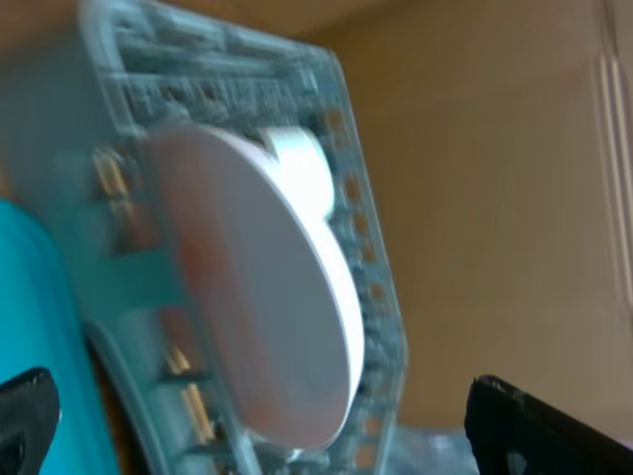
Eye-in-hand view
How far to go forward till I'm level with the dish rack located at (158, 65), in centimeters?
Around 29.2 cm
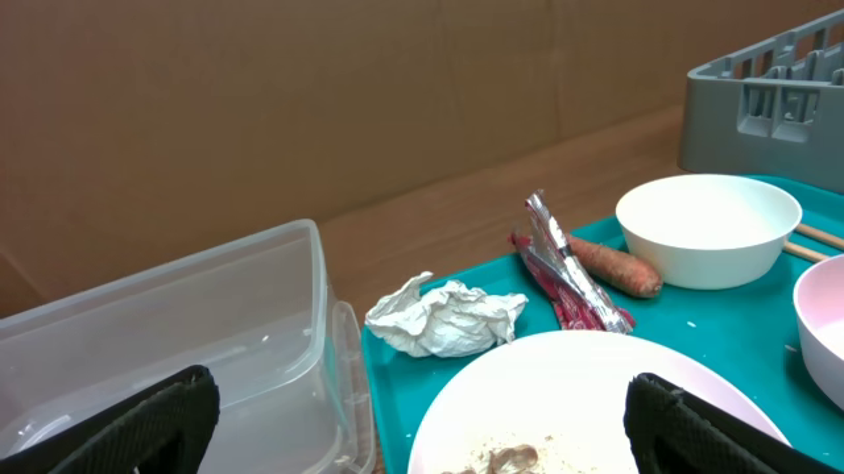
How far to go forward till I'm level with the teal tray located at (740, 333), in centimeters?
Around 15.3 cm
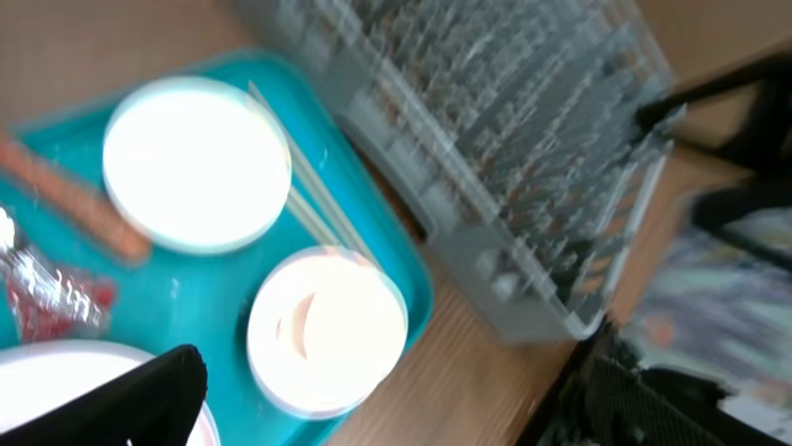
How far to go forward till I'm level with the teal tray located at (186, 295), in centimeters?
Around 17.3 cm
